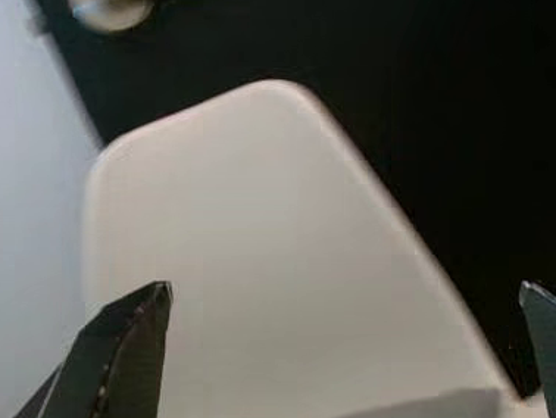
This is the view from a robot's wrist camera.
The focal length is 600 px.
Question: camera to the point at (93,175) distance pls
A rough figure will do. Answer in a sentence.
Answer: The distance between the lens and the point at (93,175) is 0.54 m.

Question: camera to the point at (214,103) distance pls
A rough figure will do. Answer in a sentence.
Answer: From where the picture was taken, the point at (214,103) is about 0.52 m away.

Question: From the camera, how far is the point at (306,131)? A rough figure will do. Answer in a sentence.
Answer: The image puts the point at (306,131) at a depth of 0.51 m.

